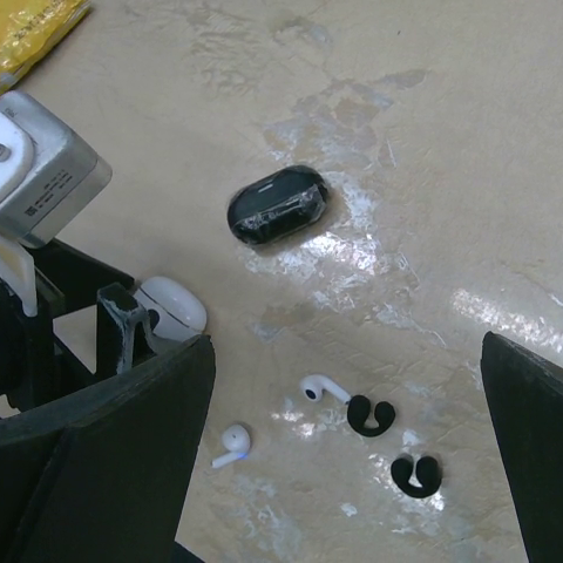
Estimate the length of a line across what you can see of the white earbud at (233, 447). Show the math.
Physical span ~ 2.5 cm
Endpoints: (228, 463), (242, 425)
Span in pixels = sqrt((242 - 228)**2 + (463 - 425)**2) = 40 px
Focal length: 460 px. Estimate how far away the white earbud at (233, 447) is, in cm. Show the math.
Distance = focal length * physical span / span in pixels = 460 * 2.5 / 40 = 28.8 cm
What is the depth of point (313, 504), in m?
0.267
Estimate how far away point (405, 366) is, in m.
0.268
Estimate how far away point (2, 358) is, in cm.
19.0
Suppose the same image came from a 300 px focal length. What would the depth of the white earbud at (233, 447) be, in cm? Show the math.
Distance = focal length * physical span / span in pixels = 300 * 2.5 / 40 = 18.8 cm
